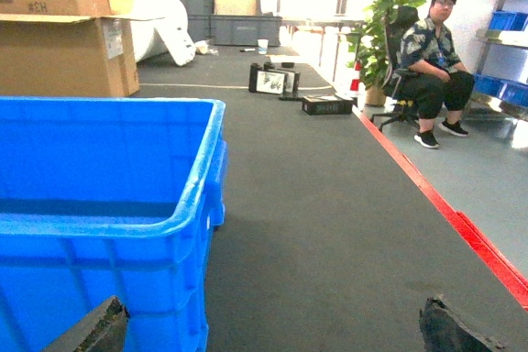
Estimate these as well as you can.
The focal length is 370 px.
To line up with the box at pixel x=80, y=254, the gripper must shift left.
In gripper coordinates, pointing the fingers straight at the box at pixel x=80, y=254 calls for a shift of 4.5 in left and 2.5 in down.
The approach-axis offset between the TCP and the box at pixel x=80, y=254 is 4.5 in.
